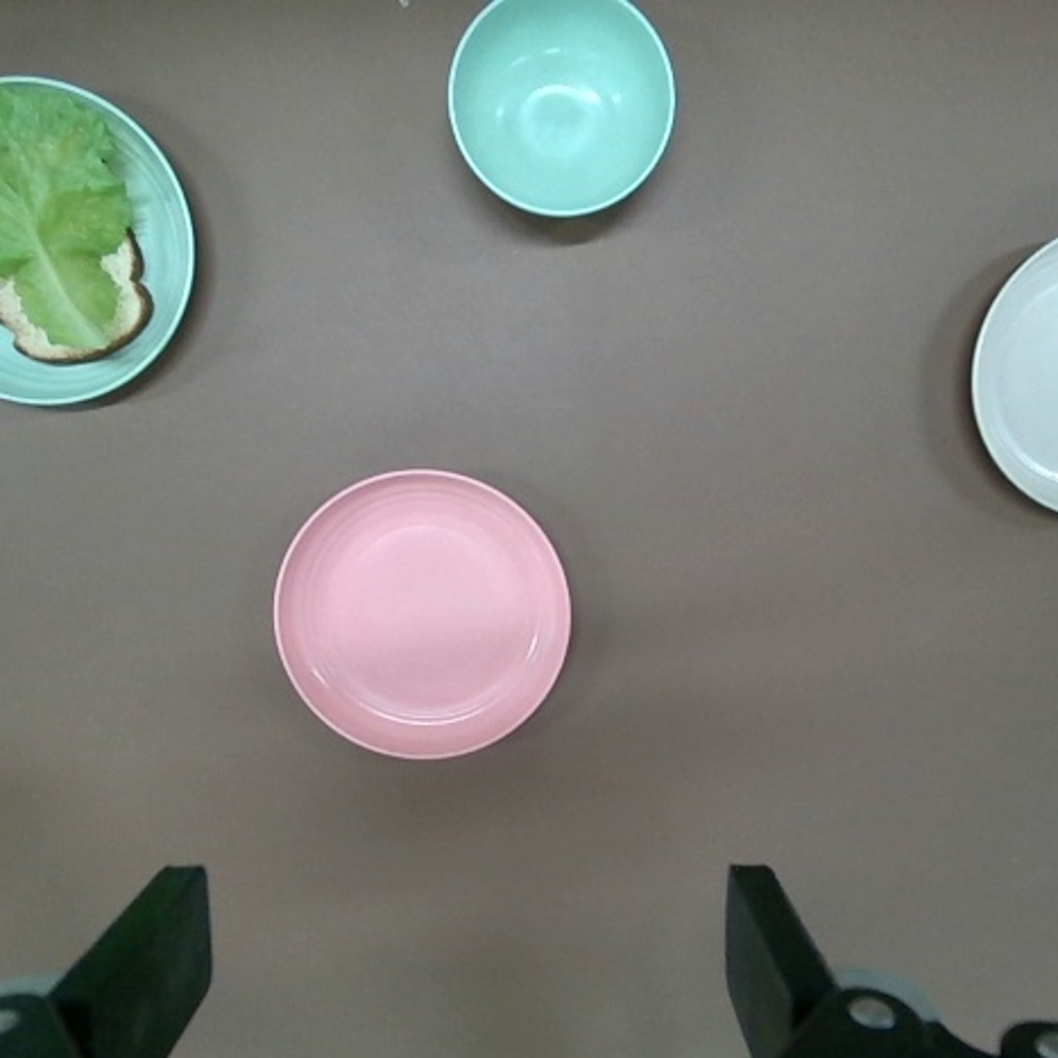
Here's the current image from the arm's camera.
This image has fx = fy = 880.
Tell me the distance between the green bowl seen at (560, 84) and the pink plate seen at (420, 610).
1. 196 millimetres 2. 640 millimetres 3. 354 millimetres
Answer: 3
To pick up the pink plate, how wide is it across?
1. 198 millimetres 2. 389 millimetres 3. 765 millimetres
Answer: 1
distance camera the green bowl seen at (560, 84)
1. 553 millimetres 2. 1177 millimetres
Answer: 1
